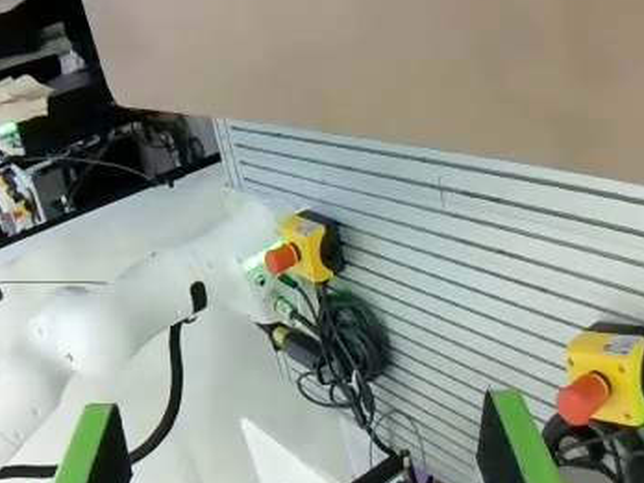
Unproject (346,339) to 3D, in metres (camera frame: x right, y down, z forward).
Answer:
(0.038, 0.147, 1.002)

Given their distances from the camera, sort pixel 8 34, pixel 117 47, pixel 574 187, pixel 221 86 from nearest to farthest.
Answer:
pixel 574 187
pixel 221 86
pixel 117 47
pixel 8 34

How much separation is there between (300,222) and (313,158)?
0.097 metres

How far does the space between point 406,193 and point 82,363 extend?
489 mm

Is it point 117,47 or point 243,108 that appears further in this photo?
point 117,47

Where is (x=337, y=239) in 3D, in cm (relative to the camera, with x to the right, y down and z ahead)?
(2.2, -0.2, 94.8)

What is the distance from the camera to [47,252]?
1.215 metres

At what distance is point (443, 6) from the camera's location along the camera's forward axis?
0.446 metres

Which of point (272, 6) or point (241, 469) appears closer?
point (272, 6)

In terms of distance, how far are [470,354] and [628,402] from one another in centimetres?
27.7

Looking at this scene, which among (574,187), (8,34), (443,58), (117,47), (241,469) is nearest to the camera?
(443,58)

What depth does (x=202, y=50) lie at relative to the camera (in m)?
0.751

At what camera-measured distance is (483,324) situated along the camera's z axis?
2.551 feet

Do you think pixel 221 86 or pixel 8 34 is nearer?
pixel 221 86

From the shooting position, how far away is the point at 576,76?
38.8 cm

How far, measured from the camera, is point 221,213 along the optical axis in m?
1.357

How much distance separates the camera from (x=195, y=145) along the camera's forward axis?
308.0cm

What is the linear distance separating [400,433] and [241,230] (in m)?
0.408

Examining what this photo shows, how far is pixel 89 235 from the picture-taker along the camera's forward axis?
1.251 m

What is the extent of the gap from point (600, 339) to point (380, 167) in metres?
0.344

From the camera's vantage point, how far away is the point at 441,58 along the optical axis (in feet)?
1.546

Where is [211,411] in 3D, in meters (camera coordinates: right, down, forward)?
(-0.239, 0.374, 1.430)

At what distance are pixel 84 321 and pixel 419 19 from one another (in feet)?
2.054
